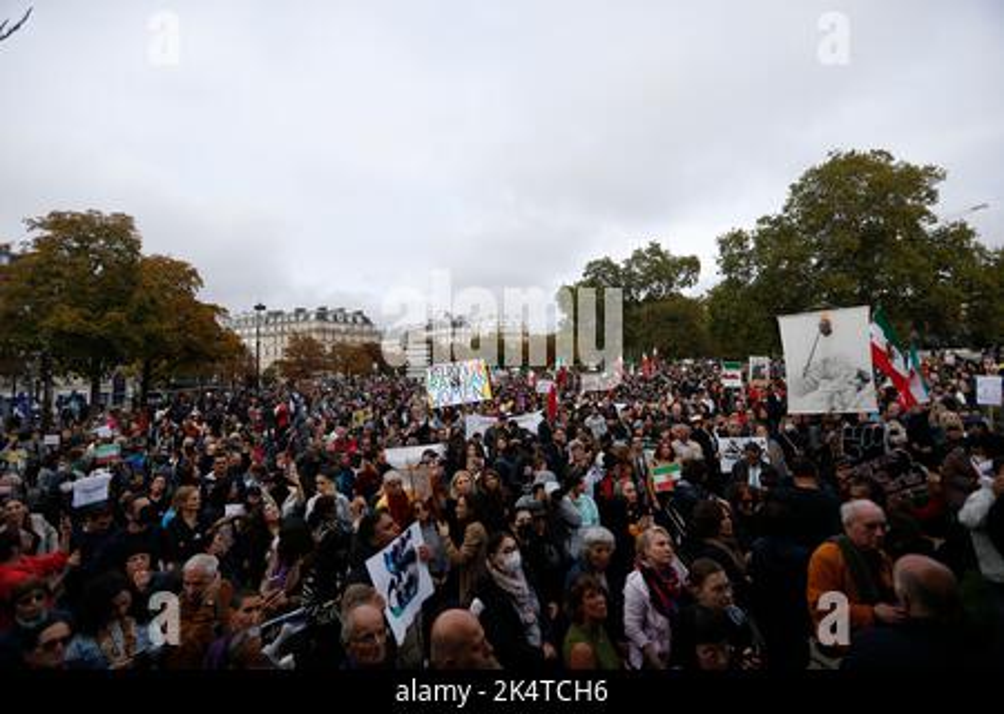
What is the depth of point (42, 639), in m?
2.961
